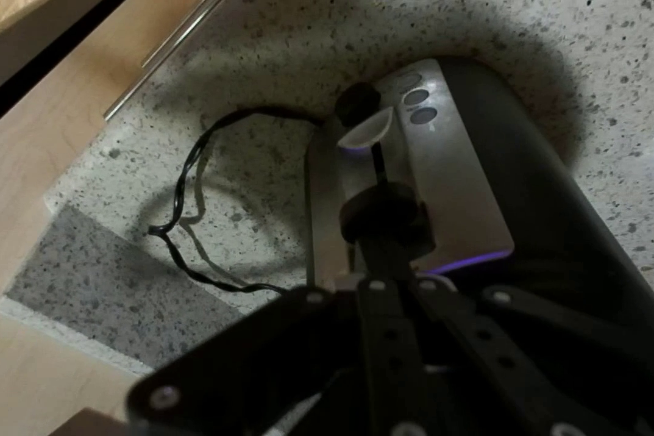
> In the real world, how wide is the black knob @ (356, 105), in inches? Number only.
1.1
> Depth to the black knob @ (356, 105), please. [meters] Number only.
0.267
